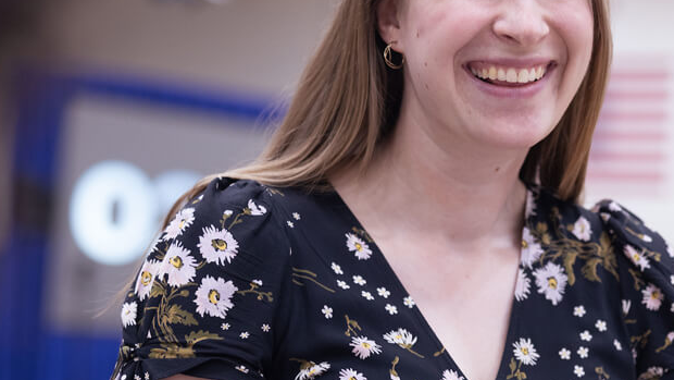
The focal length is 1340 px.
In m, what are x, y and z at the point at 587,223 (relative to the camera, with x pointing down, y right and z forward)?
(0.04, 0.33, 1.77)

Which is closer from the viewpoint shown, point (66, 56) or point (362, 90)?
point (66, 56)

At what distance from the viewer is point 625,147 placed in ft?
46.4

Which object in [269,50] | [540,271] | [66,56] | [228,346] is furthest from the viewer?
[269,50]

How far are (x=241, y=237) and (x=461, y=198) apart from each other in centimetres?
31

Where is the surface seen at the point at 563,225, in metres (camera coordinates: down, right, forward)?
(0.05, 0.30, 1.76)

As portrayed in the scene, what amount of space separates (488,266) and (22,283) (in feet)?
3.66

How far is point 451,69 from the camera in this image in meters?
1.57

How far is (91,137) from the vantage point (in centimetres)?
92

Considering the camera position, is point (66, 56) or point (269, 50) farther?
point (269, 50)

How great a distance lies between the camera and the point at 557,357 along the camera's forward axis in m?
1.59

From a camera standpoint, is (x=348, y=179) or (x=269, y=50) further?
(x=269, y=50)

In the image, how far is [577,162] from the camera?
1.81 metres

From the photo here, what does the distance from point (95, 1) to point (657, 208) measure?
14.3 metres

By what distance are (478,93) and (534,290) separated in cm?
26

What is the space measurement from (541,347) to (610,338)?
0.11m

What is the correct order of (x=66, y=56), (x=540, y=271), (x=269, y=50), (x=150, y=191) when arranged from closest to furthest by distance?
(x=66, y=56)
(x=540, y=271)
(x=150, y=191)
(x=269, y=50)

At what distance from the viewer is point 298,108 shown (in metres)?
1.72

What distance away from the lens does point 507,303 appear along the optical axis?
1.64 m

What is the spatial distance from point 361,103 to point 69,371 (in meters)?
12.3

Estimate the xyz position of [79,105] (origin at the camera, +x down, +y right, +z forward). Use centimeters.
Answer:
(-2, -7, 37)

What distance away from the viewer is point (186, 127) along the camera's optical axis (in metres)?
13.3

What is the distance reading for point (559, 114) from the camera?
5.25ft
